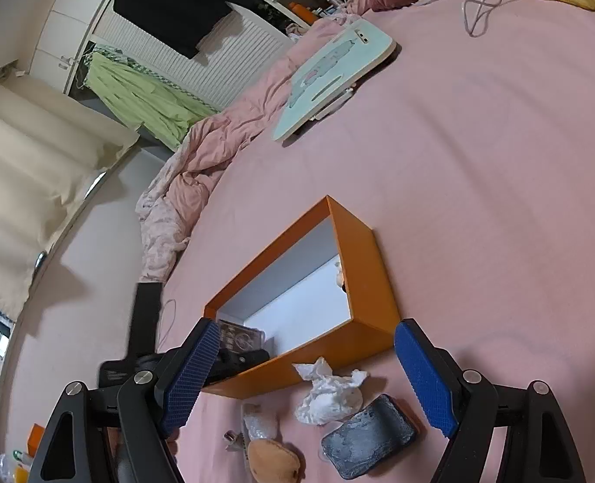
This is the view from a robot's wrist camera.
Check which of point [325, 233] and point [260, 209] is farther from the camera.
Answer:
point [260, 209]
As seen in the photo, which lies farther from the camera: point [397, 72] or point [134, 118]?
Answer:
point [134, 118]
How far does point [264, 194] lie from the point of view of this shot? Roughly is fine.
Answer:
roughly 586 millimeters
Estimate how far from the lens point [280, 194] is. Roughly is fine.
Answer:
roughly 510 millimeters
Tell me how far it is between point [260, 209] and point [397, 72]. Roughly is fine.
Answer:
roughly 386 millimeters
Give the depth of point [106, 114] relative to the camera. Roughly is fine.
Answer:
roughly 1378 millimeters
how far point [280, 194] from point [325, 233]
Roughly is fine.
Answer:
roughly 266 millimeters
